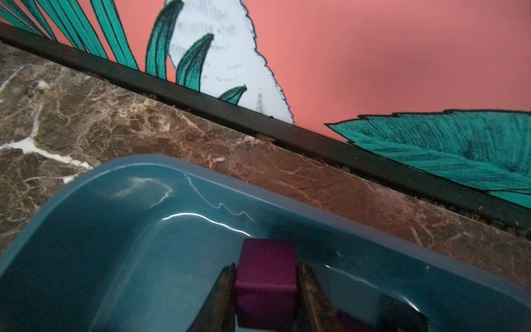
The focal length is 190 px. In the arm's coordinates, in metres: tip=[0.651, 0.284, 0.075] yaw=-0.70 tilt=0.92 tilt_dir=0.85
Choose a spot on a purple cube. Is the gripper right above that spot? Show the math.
Purple cube: at (266, 284)
Going straight down, the gripper lands at: (264, 277)
Offset right in the image ~ 0.001 m
Offset up in the image ~ -0.002 m
Image right, in the arm's axes = (cos(yaw), sin(yaw)) = (cos(-0.70), sin(-0.70)) = (0.765, -0.644)
Image up, in the arm's axes = (-sin(yaw), cos(yaw)) = (0.644, 0.765)
Move = offset right * image right + offset up * image up = 0.001 * (0.765, -0.644) + (-0.002) * (0.644, 0.765) = (-0.001, -0.002) m
Goal = tip + move = (0.651, 0.284) + (-0.001, -0.002) = (0.650, 0.282) m
Distance to move = sqrt((-0.001)**2 + (-0.002)**2) = 0.002 m
Lined up (within 0.02 m)? 0.002 < 0.02, so yes
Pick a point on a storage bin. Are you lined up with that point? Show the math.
Storage bin: at (114, 229)
Going straight down, the gripper lands at: (264, 277)
Offset right in the image ~ -0.094 m
Offset up in the image ~ 0.023 m
Image right, in the arm's axes = (cos(yaw), sin(yaw)) = (cos(-0.70), sin(-0.70)) = (0.765, -0.644)
Image up, in the arm's axes = (-sin(yaw), cos(yaw)) = (0.644, 0.765)
Move = offset right * image right + offset up * image up = -0.094 * (0.765, -0.644) + 0.023 * (0.644, 0.765) = (-0.057, 0.078) m
Goal = tip + move = (0.651, 0.284) + (-0.057, 0.078) = (0.594, 0.362) m
Distance to move = sqrt((-0.057)**2 + 0.078**2) = 0.097 m
Lined up (within 0.02 m)? 0.097 >= 0.02, so no
